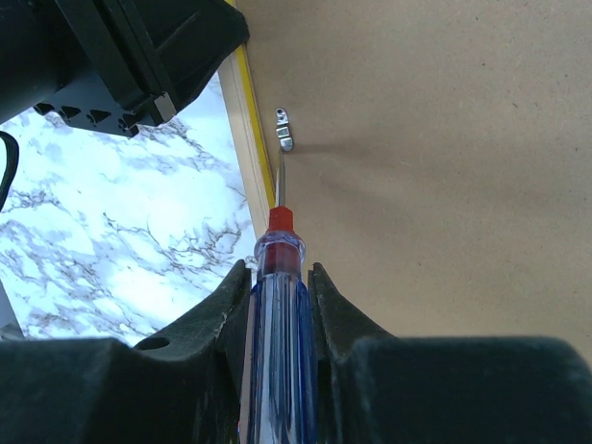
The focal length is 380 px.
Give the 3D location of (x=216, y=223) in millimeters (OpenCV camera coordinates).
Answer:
(-58, 1, 280)

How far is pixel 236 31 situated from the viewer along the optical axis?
19.1 centimetres

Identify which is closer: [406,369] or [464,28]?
[406,369]

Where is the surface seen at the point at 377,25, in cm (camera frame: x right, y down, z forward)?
(3.8, -9.2, 17.4)

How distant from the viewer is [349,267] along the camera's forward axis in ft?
0.77

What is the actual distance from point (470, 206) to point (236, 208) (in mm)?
151

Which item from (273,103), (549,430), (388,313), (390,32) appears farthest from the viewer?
(388,313)

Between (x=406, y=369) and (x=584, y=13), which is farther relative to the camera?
(x=584, y=13)

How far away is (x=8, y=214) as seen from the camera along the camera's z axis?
418 millimetres

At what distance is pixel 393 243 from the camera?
0.700 feet

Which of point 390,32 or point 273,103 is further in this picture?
point 273,103

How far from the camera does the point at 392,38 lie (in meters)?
0.17

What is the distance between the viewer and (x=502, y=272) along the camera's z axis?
192 millimetres

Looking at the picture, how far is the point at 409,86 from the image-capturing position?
17.8 centimetres

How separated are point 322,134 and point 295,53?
4.4cm

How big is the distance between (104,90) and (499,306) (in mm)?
210

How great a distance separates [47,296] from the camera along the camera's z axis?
450mm

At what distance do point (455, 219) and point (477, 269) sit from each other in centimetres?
3.1

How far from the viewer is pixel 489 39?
157 millimetres

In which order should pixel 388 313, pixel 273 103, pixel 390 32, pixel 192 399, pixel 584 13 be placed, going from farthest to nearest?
pixel 388 313 → pixel 273 103 → pixel 390 32 → pixel 584 13 → pixel 192 399

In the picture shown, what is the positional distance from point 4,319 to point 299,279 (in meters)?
0.62

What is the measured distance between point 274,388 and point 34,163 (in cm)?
37.2

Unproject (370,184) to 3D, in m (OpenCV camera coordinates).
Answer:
(0.041, -0.021, 0.206)
